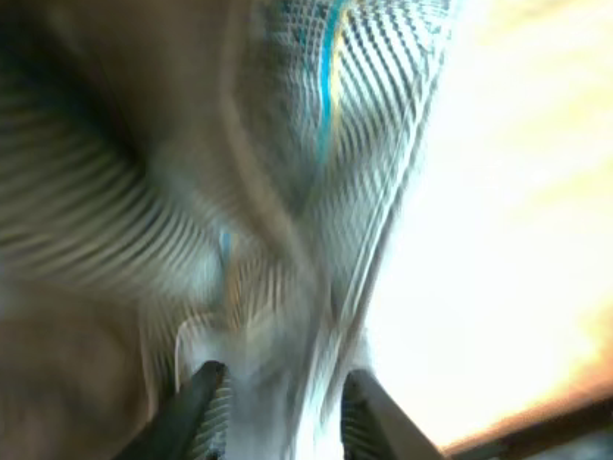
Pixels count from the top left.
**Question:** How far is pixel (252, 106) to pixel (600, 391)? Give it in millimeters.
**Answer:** Around 320 millimeters.

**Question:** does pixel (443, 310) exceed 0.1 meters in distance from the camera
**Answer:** Yes.

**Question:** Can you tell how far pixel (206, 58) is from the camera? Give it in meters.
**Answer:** Around 0.148 meters.

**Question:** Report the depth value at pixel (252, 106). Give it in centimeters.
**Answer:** Around 16.3 centimeters.

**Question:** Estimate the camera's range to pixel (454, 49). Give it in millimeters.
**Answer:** Around 163 millimeters.

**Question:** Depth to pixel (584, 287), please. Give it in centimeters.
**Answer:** Around 26.1 centimeters.

